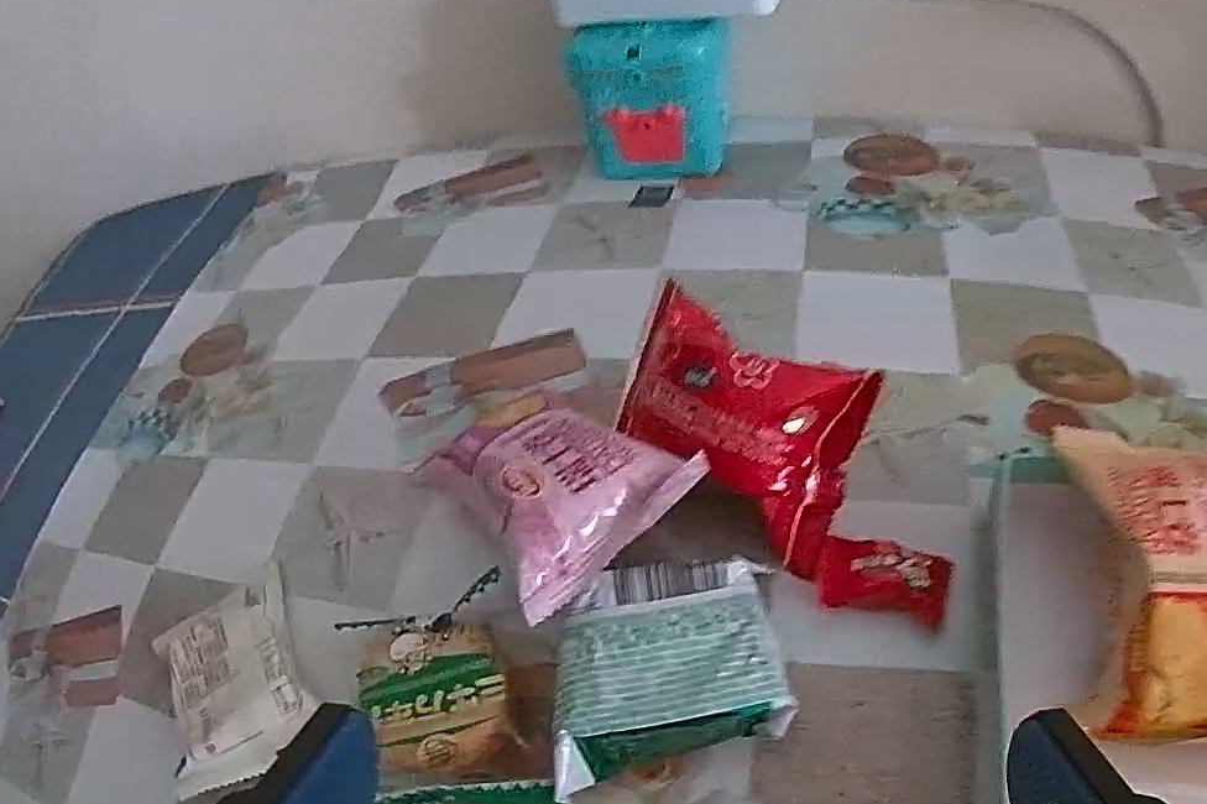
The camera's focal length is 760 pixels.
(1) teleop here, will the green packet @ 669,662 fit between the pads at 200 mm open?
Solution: yes
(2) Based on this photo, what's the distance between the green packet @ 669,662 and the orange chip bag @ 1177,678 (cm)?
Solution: It comes to 14.3 cm.
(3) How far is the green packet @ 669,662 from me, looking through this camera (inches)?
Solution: Roughly 8.2 in from the viewpoint.
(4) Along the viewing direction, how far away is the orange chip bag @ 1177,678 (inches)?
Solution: It's 6.7 in away.
